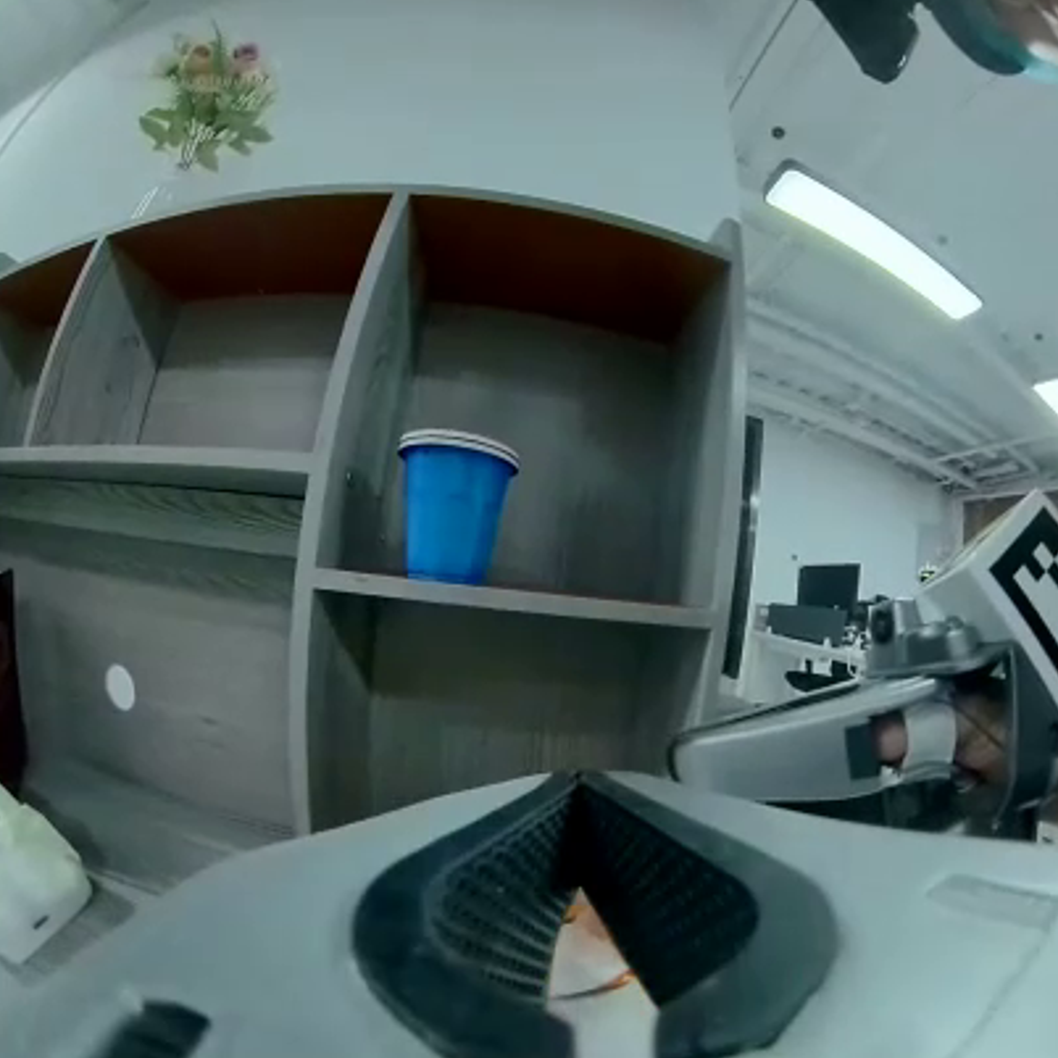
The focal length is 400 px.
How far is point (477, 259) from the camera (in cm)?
27.6
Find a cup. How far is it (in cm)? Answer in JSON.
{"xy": [456, 503], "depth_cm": 21.8}
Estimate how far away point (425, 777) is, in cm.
35.5
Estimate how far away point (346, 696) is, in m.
0.276
